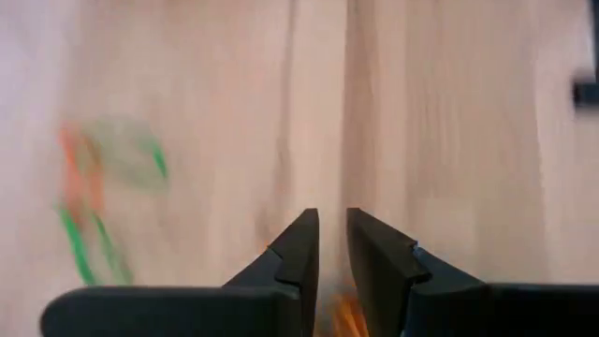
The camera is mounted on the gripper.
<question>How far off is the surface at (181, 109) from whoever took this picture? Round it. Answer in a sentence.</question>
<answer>It's about 0.24 meters away.</answer>
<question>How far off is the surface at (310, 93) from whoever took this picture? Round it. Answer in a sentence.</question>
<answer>It's about 0.23 meters away.</answer>
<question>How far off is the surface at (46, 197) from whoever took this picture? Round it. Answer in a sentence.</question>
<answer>It's about 0.23 meters away.</answer>
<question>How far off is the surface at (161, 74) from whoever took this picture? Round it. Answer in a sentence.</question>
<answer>It's about 0.24 meters away.</answer>
